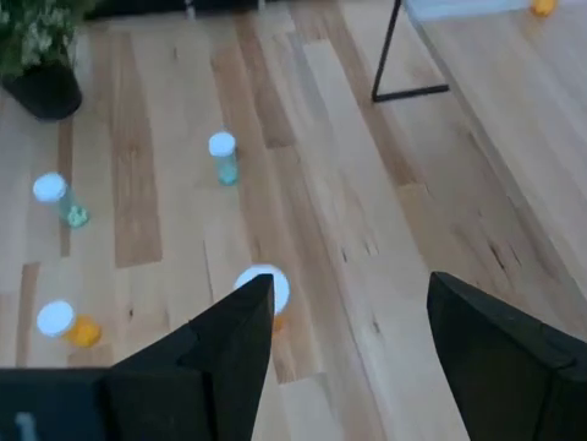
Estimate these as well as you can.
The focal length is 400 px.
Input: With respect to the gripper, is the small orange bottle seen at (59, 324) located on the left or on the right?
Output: Left
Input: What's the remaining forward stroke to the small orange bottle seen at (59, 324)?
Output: About 163 mm
